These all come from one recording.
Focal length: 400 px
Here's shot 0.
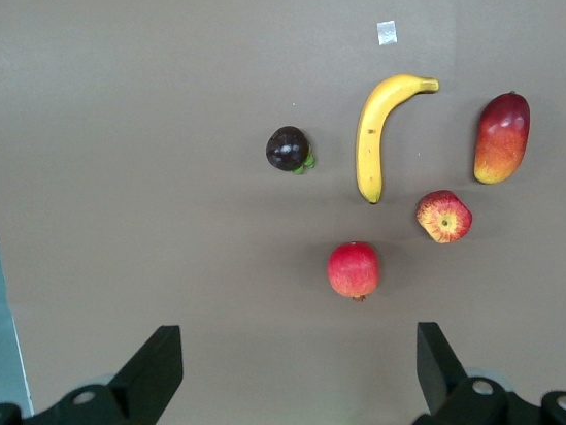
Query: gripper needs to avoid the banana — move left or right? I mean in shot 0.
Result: left
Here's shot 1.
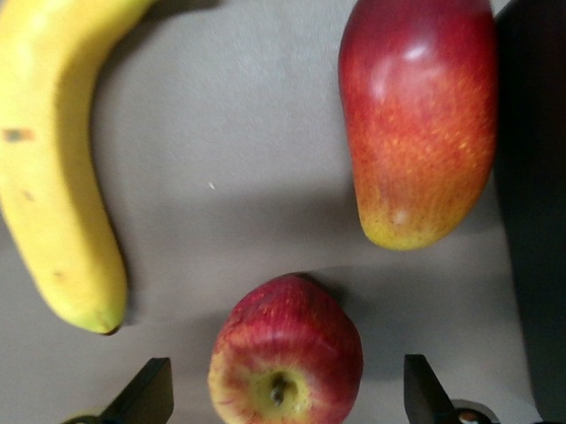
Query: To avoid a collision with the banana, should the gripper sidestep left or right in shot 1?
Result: right
